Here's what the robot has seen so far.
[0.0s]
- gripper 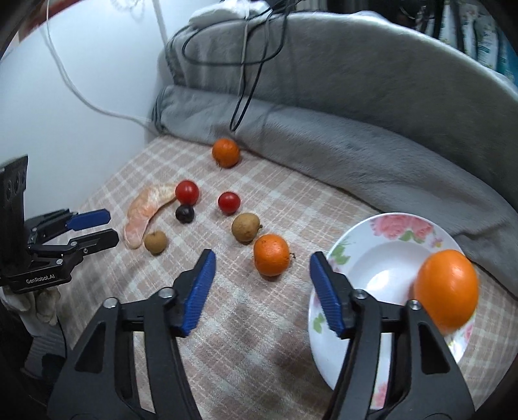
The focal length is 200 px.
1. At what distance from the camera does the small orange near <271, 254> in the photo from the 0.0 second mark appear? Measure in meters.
0.16
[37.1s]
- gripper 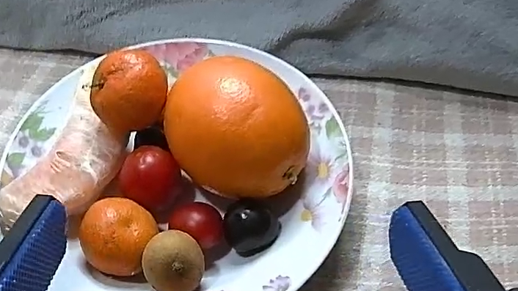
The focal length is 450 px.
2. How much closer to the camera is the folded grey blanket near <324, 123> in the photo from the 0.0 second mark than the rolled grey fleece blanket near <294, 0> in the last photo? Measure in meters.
0.07
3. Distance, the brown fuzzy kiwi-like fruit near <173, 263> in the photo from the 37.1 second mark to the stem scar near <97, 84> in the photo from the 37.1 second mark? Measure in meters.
0.09
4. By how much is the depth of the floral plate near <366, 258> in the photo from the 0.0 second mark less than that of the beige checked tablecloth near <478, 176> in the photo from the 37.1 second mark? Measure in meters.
0.07
